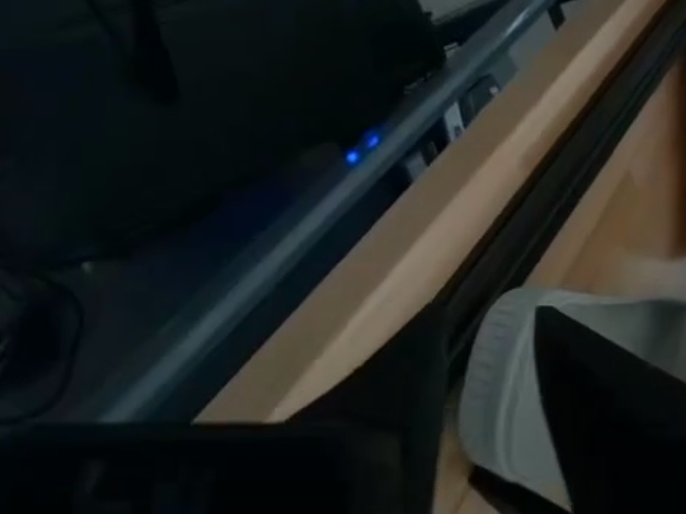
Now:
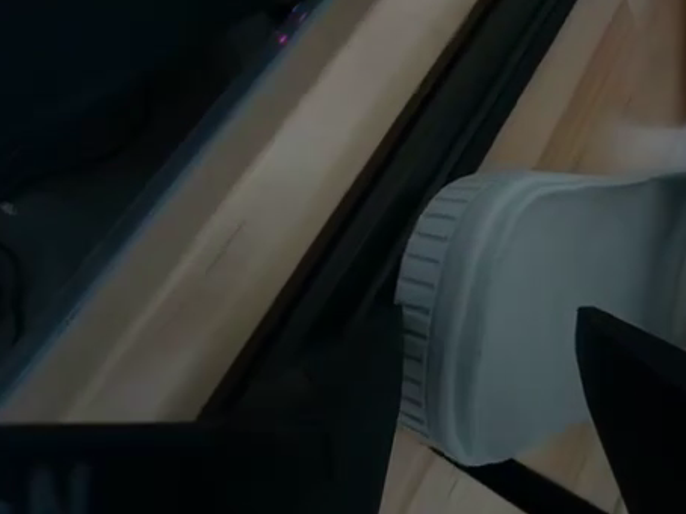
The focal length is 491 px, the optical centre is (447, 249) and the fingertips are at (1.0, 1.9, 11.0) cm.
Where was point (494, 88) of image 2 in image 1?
[540, 236]
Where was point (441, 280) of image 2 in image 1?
[496, 364]
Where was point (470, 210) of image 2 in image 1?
[515, 320]
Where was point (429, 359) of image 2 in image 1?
[489, 399]
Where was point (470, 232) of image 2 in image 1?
[515, 334]
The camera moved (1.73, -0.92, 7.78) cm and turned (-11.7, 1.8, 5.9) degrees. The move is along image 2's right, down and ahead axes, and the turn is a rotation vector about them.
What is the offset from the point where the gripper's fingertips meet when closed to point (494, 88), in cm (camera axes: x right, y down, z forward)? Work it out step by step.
In image 1: (540, 236)
Lens distortion: small
With the camera's turn undone = (540, 236) rotated by (11.7, -1.8, -5.9) degrees = (519, 125)
Parallax in y = 125 - 88 = 37 px
Pixels from centre = 125 - 249 = -124 px
Depth = (focal length * move down - pixels from centre * move ahead) / parallax = (491 * (-0.92) - (-124) * 7.78) / 37 = (-451.72 - (-964.72)) / 37 = 513 / 37 = 13.9 cm
Right of the camera = (x - centre x) * depth / focal length = (494 - 447) * 13.9 / 491 = 1.3 cm
Down from the camera = (y - centre y) * depth / focal length = (88 - 249) * 13.9 / 491 = -4.6 cm
From the fingertips = (right, down, depth) - fingertips = (1.3, -4.6, 13.9) - (1.0, 1.9, 11.0) = (0.3, -6.5, 2.9) cm
Between the fingers? no
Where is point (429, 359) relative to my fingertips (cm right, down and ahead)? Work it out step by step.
In image 1: (489, 399)
Lens distortion: small
With the camera's turn undone = (489, 399) rotated by (11.7, -1.8, -5.9) degrees = (482, 290)
Parallax in y = 290 - 359 = -69 px
Pixels from centre = 290 - 249 = 41 px
Depth = (focal length * move down - pixels from centre * move ahead) / parallax = (491 * (-0.92) - 41 * 7.78) / (-69) = (-451.72 - 318.98) / (-69) = -770.7 / (-69) = 11.2 cm
Right of the camera = (x - centre x) * depth / focal length = (429 - 447) * 11.2 / 491 = -0.4 cm
Down from the camera = (y - centre y) * depth / focal length = (359 - 249) * 11.2 / 491 = 2.5 cm
From the fingertips = (right, down, depth) - fingertips = (-0.4, 2.5, 11.2) - (1.0, 1.9, 11.0) = (-1.4, 0.6, 0.2) cm
Between the fingers? yes
